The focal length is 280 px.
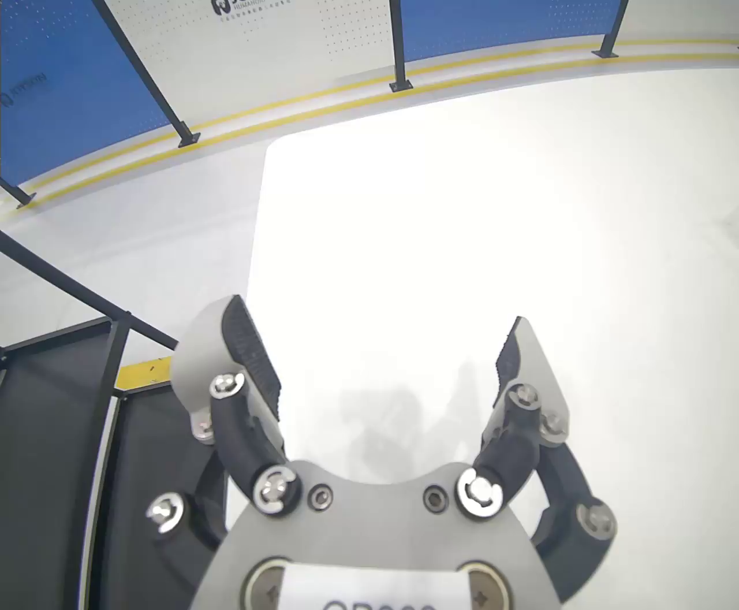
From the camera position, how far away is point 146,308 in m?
1.14

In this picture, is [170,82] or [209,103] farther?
[209,103]

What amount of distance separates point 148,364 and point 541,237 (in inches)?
50.93

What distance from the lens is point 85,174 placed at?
1594 mm

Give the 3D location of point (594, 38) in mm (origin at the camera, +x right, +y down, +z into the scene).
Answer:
(1383, -1689, 1543)

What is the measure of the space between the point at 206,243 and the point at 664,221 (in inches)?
59.03

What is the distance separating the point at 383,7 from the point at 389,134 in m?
1.61

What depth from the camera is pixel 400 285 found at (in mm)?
232

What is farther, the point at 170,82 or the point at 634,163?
the point at 170,82

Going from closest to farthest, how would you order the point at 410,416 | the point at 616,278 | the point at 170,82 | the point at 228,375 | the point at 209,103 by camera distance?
the point at 228,375, the point at 410,416, the point at 616,278, the point at 170,82, the point at 209,103

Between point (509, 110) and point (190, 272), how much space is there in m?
1.32

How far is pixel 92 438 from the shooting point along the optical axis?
0.41 meters

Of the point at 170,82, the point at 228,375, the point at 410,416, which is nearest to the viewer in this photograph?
the point at 228,375

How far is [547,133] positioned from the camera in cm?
31.2

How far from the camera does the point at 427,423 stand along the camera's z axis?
0.17 metres

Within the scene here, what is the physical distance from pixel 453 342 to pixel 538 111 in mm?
341

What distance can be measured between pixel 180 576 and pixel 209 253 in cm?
141.6

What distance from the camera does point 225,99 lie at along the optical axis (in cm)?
151.0

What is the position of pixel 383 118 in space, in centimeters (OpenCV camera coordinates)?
(0.9, -26.0, 37.8)

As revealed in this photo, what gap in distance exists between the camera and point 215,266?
120.4cm

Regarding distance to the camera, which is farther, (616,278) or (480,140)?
(480,140)

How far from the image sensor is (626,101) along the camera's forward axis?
1.082 ft

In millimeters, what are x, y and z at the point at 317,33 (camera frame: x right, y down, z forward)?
(-306, -1395, 1342)
